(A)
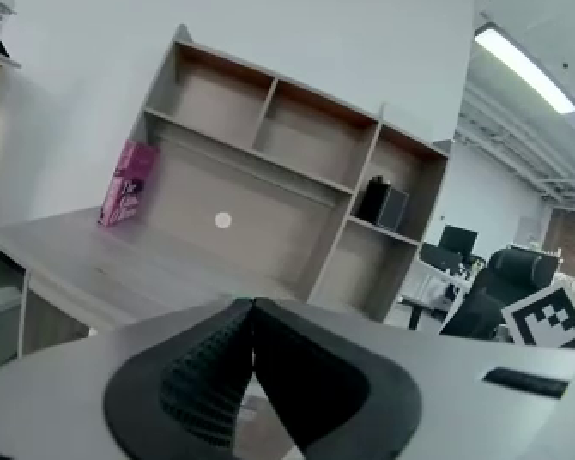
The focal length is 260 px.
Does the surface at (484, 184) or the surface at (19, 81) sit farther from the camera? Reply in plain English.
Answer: Between the surface at (484, 184) and the surface at (19, 81), the one lying at greater depth is the surface at (484, 184).
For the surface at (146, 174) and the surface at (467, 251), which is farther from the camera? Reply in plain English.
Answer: Between the surface at (146, 174) and the surface at (467, 251), the one lying at greater depth is the surface at (467, 251).
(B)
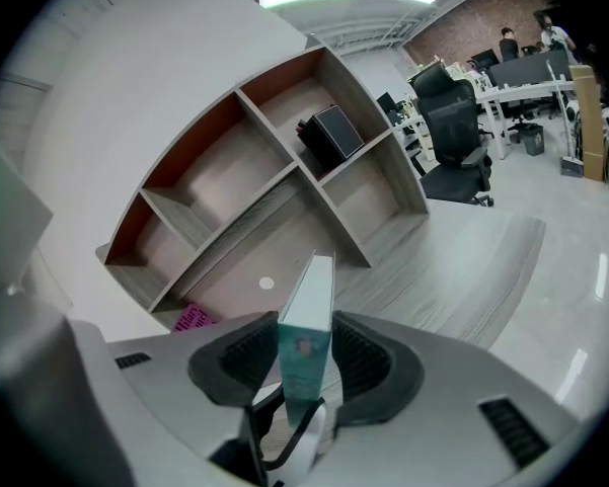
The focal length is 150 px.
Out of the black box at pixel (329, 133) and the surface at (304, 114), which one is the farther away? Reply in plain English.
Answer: When the black box at pixel (329, 133) and the surface at (304, 114) are compared by camera distance, the farther is the surface at (304, 114).
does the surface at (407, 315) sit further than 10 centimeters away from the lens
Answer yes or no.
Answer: yes
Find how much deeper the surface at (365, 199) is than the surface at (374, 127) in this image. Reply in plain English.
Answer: Relative to the surface at (374, 127), the surface at (365, 199) is further back by 14.9 centimeters.
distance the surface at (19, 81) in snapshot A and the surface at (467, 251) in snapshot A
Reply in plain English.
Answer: The vector from the surface at (19, 81) in snapshot A to the surface at (467, 251) in snapshot A has a length of 405.6 centimeters.
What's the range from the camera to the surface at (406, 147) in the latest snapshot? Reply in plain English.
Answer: Measured from the camera, the surface at (406, 147) in the latest snapshot is 292.3 centimeters away.
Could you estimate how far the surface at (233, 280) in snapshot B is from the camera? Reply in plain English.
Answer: From where the picture was taken, the surface at (233, 280) in snapshot B is about 48.6 centimeters away.
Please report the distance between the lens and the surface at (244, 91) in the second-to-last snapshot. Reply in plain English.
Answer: Along the camera's viewing axis, the surface at (244, 91) in the second-to-last snapshot is 70.5 centimeters out.
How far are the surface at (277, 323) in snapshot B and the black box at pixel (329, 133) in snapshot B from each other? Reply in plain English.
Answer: The surface at (277, 323) in snapshot B and the black box at pixel (329, 133) in snapshot B sit about 33.8 centimeters from each other.
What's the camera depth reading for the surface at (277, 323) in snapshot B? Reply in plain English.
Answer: The photo places the surface at (277, 323) in snapshot B at a depth of 10.2 centimeters.
